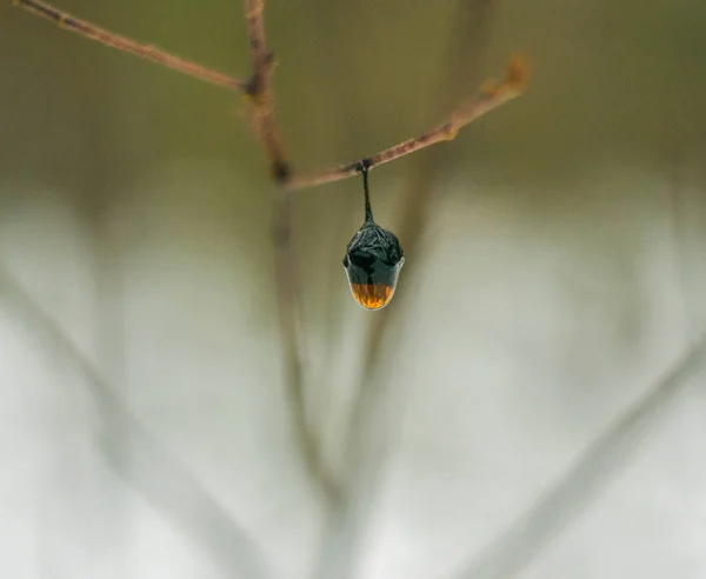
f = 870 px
Determine whether the branch at <438, 133> is located at a distance greater than 0.2 m from the camera. No
camera to pixel <374, 280> distance pls
Use m. Tell me briefly. 0.103 m.
how far apart the branch at <438, 133> and pixel <374, 280>
Use m. Tell me briefly. It comes to 0.022 m.
